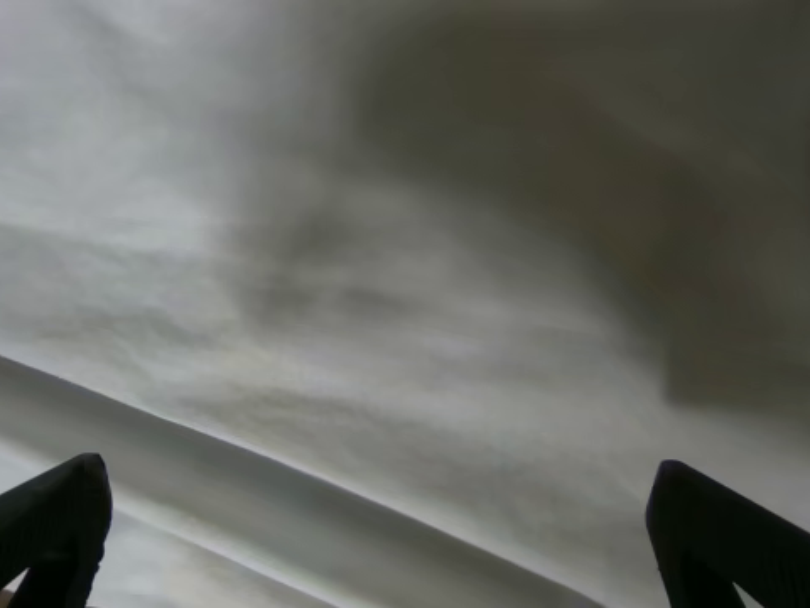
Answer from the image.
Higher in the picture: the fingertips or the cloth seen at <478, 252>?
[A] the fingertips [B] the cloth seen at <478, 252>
B
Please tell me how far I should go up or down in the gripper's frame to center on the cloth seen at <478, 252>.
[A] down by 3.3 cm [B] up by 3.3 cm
B
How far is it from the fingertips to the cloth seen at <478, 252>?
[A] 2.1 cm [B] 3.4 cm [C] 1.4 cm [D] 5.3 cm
D
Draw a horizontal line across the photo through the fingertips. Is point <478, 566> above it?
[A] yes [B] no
B
